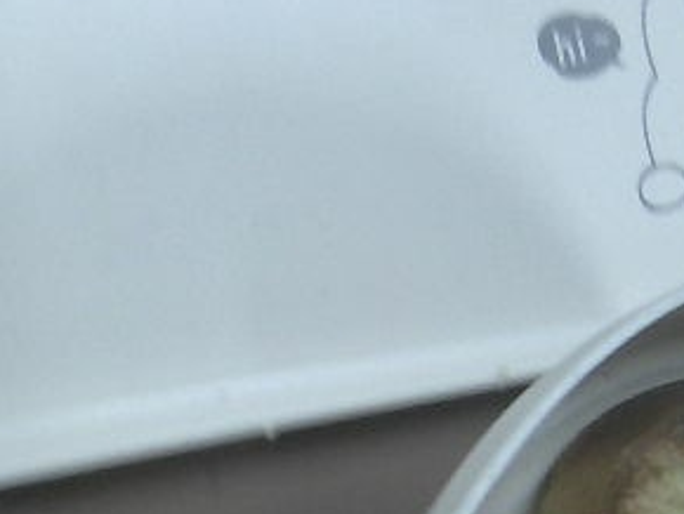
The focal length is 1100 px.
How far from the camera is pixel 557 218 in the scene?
290 millimetres

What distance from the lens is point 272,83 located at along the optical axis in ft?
0.82

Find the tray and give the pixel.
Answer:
(180, 149)

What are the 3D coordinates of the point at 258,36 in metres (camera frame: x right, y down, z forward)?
(-0.019, -0.049, 0.250)

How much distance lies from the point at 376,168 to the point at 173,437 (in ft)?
0.27

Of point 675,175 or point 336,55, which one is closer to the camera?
point 336,55

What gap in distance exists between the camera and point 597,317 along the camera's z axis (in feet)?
0.96

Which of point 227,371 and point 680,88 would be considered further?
point 680,88

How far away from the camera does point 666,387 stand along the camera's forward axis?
18.9 centimetres

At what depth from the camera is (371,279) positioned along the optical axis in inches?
10.19

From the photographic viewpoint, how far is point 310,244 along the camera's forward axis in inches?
9.90

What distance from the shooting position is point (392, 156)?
26.5 cm

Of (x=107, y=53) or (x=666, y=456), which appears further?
(x=107, y=53)

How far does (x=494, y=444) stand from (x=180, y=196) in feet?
0.33

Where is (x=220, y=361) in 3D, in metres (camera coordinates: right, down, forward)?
(-0.026, 0.023, 0.236)

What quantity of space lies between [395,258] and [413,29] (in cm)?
5.5

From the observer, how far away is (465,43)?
0.28 metres

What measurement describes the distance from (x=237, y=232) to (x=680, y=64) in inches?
5.72
